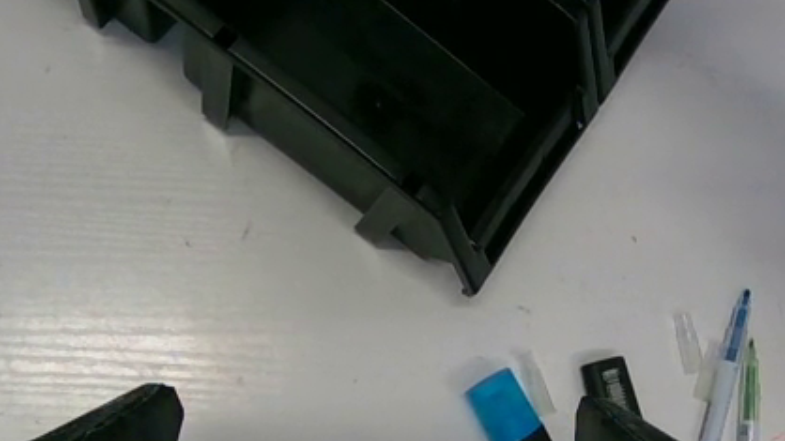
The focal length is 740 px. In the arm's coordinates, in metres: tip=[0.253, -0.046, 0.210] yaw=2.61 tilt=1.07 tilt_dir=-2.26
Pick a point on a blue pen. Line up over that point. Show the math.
Blue pen: pixel (737, 329)
Going straight down, the gripper lands at: (275, 431)
Offset right in the picture ≈ 0.252 m
Offset up in the picture ≈ 0.058 m
Picture right, in the arm's axes = (cos(yaw), sin(yaw)) = (cos(2.61), sin(2.61)) = (-0.862, 0.507)
Picture up, in the arm's axes = (-sin(yaw), cos(yaw)) = (-0.507, -0.862)
Move = offset right * picture right + offset up * picture up = 0.252 * (-0.862, 0.507) + 0.058 * (-0.507, -0.862) = (-0.247, 0.078) m
New position = tip + move = (0.253, -0.046) + (-0.247, 0.078) = (0.006, 0.032) m
Length of the move = sqrt((-0.247)^2 + 0.078^2) = 0.259 m
Lined up before moving (within 0.02 m)? 0.259 >= 0.02, so no
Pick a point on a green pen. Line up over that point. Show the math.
Green pen: pixel (750, 374)
Going straight down, the gripper lands at: (275, 431)
Offset right in the picture ≈ 0.259 m
Offset up in the picture ≈ 0.033 m
Picture right, in the arm's axes = (cos(yaw), sin(yaw)) = (cos(2.61), sin(2.61)) = (-0.862, 0.507)
Picture up, in the arm's axes = (-sin(yaw), cos(yaw)) = (-0.507, -0.862)
Move = offset right * picture right + offset up * picture up = 0.259 * (-0.862, 0.507) + 0.033 * (-0.507, -0.862) = (-0.240, 0.103) m
New position = tip + move = (0.253, -0.046) + (-0.240, 0.103) = (0.013, 0.057) m
Length of the move = sqrt((-0.240)^2 + 0.103^2) = 0.261 m
Lined up before moving (within 0.02 m)? 0.261 >= 0.02, so no
